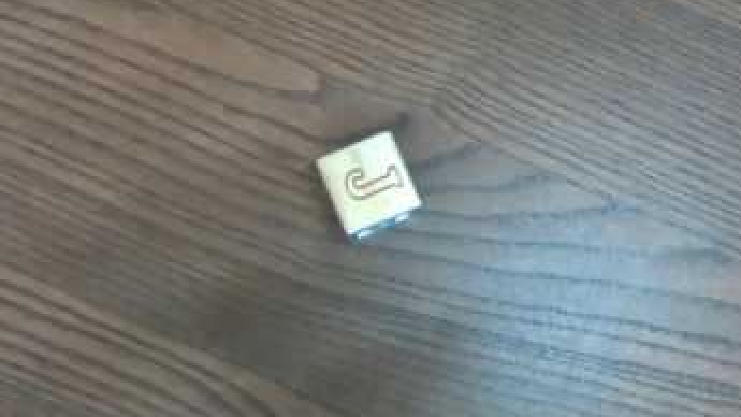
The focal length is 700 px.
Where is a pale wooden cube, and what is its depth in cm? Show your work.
Pixel: (366, 175)
Opposite edges: (352, 144), (386, 226)
Span in the image = √((386 − 352)² + (226 − 144)²) = 89 px
True span ≈ 3.2 cm
Depth = focal length × true span / span in the image = 700 × 3.2 / 89 = 25.2 cm
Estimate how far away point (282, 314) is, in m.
0.281
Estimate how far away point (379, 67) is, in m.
0.288
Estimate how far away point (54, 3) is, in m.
0.282
